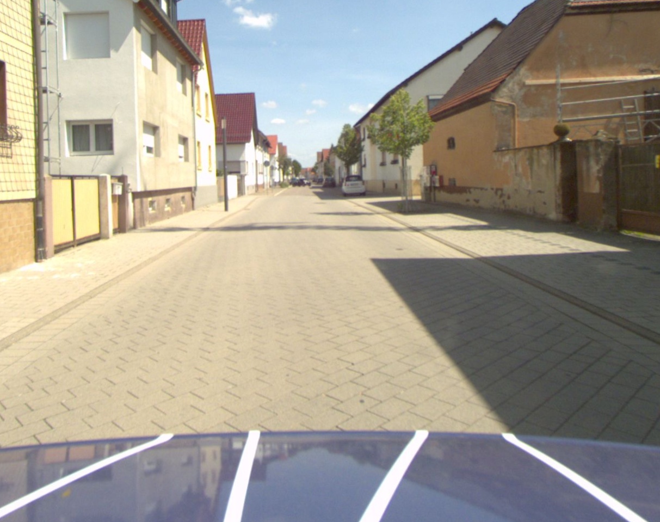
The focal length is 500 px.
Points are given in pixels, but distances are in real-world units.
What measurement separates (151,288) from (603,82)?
16.8 metres

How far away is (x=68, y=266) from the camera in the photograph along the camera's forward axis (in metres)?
8.94

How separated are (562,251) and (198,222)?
1203 cm

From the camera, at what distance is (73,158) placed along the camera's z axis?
1374cm

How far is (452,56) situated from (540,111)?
1534 cm

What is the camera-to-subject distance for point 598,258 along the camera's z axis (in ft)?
31.1

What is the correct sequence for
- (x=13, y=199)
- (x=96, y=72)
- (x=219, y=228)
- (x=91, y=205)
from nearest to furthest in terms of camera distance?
1. (x=13, y=199)
2. (x=91, y=205)
3. (x=96, y=72)
4. (x=219, y=228)

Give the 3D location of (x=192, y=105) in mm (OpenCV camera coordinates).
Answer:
(-6492, -7218, 21658)

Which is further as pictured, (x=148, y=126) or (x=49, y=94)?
(x=148, y=126)

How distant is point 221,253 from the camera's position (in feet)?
35.9

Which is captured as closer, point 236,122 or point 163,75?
point 163,75

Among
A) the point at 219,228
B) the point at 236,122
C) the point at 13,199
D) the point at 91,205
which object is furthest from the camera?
the point at 236,122

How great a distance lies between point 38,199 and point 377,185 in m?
36.8

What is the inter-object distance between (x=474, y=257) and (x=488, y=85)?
11287 millimetres

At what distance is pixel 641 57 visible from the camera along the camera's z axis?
1751cm

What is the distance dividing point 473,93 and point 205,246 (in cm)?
1300

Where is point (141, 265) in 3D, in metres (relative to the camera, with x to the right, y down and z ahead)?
(-3.78, 0.11, 9.45)

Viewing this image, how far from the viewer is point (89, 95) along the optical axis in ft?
43.5

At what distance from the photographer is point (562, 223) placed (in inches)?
558

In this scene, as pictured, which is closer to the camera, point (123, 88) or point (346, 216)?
point (123, 88)

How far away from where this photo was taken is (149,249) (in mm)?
11435

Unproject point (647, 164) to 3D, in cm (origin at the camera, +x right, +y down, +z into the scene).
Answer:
(633, -206, 1107)

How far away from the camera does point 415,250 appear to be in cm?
1079
